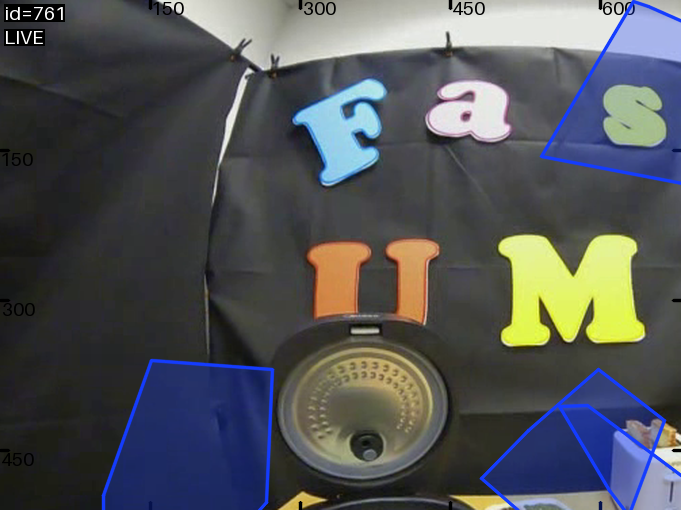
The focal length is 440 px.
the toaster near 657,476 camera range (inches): 15.7
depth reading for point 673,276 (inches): 29.4
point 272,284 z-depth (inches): 40.7
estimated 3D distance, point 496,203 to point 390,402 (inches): 25.4
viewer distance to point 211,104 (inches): 43.8
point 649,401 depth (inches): 26.8
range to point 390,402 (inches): 17.7
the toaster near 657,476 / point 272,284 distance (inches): 35.5
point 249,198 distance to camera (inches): 44.4
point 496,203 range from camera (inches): 36.6
